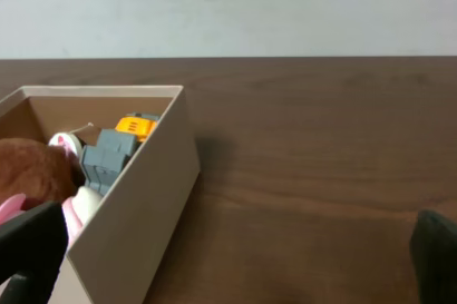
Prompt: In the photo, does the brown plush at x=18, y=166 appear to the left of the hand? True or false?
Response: True

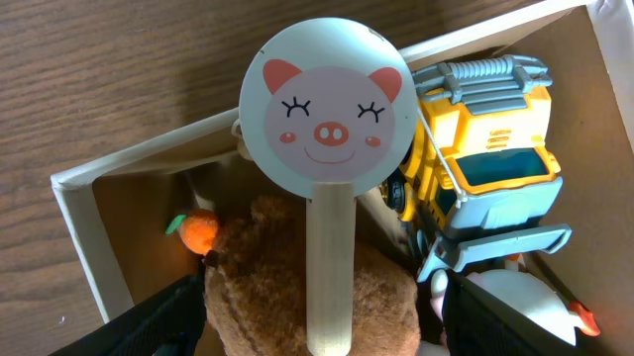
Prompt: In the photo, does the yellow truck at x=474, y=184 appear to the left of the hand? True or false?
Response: False

